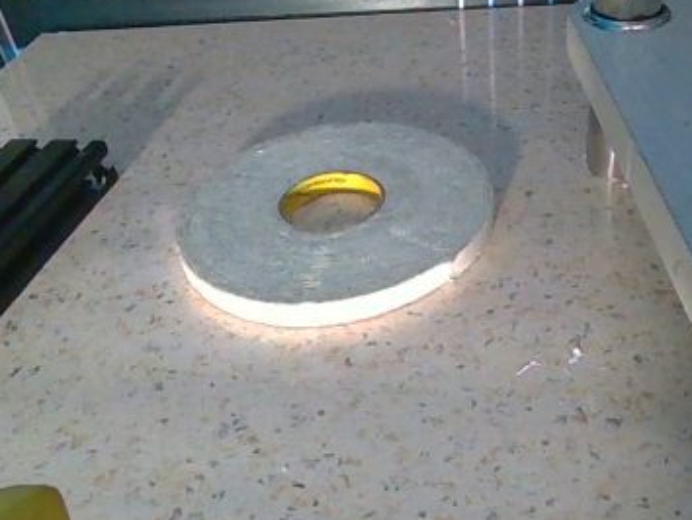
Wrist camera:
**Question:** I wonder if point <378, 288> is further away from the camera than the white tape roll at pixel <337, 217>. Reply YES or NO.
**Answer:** NO.

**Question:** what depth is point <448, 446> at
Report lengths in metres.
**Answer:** About 0.211 metres from the camera.

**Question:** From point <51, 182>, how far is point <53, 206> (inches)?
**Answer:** About 0.5 inches apart.

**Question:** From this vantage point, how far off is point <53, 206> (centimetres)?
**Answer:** The camera is 31.8 centimetres from point <53, 206>.

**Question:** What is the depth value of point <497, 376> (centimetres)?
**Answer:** About 22.8 centimetres.

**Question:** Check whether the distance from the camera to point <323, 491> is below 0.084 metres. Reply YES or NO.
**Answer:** NO.

